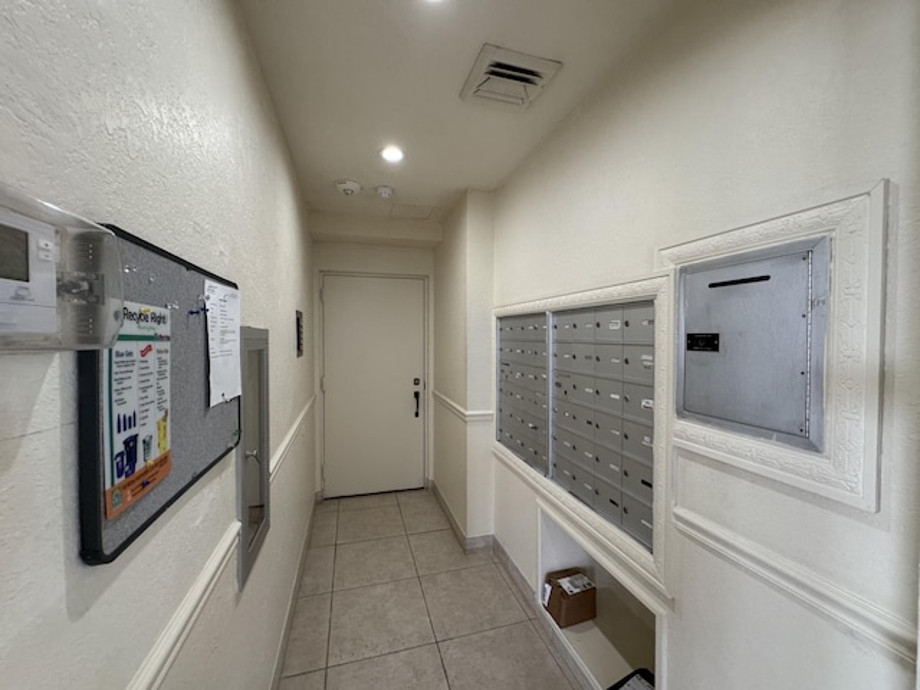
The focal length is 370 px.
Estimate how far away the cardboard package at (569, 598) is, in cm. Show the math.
Edge pixels: (569, 567), (568, 627)
Physical span ≈ 28.7 cm
Span in pixels = √((569 − 568)² + (627 − 567)²) = 60 px
Depth = focal length × physical span / span in pixels = 370 × 28.7 / 60 = 177.0 cm
